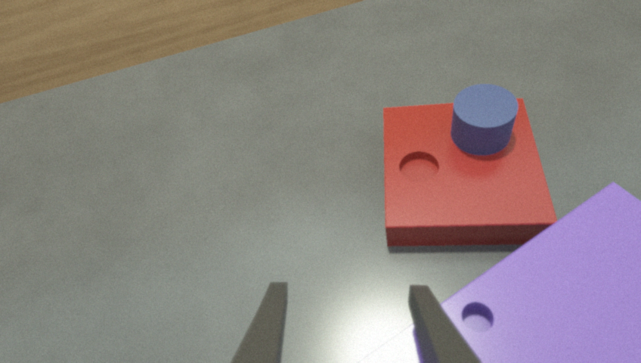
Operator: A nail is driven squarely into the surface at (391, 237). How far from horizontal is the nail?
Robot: 0 deg
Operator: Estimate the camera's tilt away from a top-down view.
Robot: 37 deg
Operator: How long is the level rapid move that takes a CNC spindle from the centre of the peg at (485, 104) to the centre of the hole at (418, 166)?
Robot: 39 mm
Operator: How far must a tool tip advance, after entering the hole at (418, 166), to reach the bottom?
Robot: 6 mm
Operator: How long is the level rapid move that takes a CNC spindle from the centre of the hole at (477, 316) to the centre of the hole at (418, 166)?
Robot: 92 mm
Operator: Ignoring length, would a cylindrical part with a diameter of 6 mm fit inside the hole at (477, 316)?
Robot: Yes
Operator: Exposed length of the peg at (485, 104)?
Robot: 21 mm
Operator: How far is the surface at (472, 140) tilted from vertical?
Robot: 0 deg
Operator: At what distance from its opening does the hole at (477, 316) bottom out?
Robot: 8 mm
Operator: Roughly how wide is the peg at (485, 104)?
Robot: 30 mm
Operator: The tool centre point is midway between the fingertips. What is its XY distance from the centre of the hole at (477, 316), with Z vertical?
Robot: 41 mm
